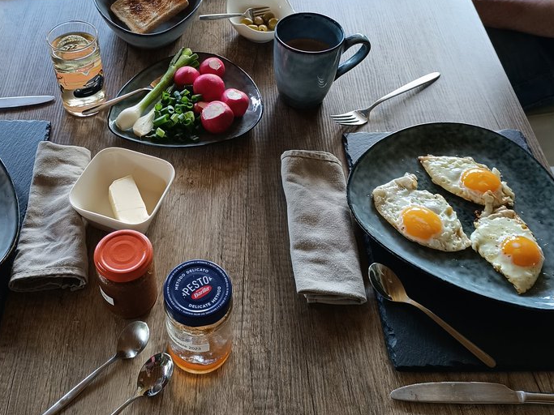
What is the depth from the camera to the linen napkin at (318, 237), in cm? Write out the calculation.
Edge pixels: (306, 150), (333, 304)
Real size across the line of sight ≈ 20.9 cm
Size in the image = sqrt((333 - 306)^2 + (304 - 150)^2) = 156 px
Focal length ≈ 640 px
Distance from the camera = focal length * real size / size in the image = 640 * 20.9 / 156 = 85.7 cm
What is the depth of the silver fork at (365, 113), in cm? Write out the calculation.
Edge pixels: (334, 123), (439, 77)
Real size across the line of sight ≈ 18.9 cm
Size in the image = sqrt((439 - 334)^2 + (123 - 77)^2) = 115 px
Distance from the camera = focal length * real size / size in the image = 640 * 18.9 / 115 = 105.2 cm
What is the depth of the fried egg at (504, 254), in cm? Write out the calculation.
Edge pixels: (478, 217), (538, 277)
Real size across the line of sight ≈ 11.0 cm
Size in the image = sqrt((538 - 478)^2 + (277 - 217)^2) = 85 px
Distance from the camera = focal length * real size / size in the image = 640 * 11.0 / 85 = 82.8 cm
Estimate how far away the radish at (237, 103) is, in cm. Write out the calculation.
Edge pixels: (235, 88), (235, 117)
Real size across the line of sight ≈ 4.6 cm
Size in the image = 117 - 88 = 29 px
Distance from the camera = focal length * real size / size in the image = 640 * 4.6 / 29 = 101.5 cm
